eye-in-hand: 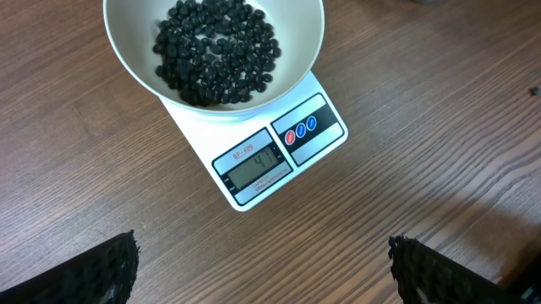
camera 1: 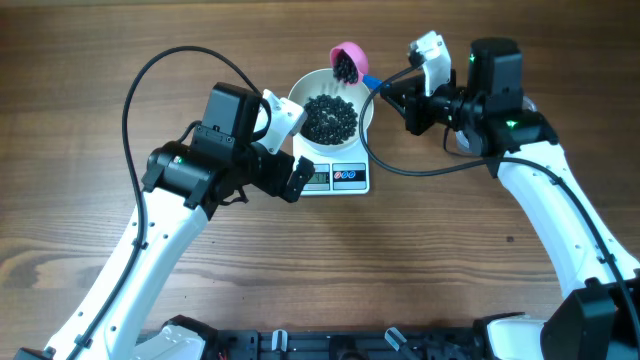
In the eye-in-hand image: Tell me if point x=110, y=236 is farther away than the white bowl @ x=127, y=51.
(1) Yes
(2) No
1
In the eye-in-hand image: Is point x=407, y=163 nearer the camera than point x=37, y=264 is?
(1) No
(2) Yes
1
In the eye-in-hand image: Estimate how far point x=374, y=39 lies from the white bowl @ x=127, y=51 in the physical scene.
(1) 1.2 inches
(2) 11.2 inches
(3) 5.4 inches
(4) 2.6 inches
2
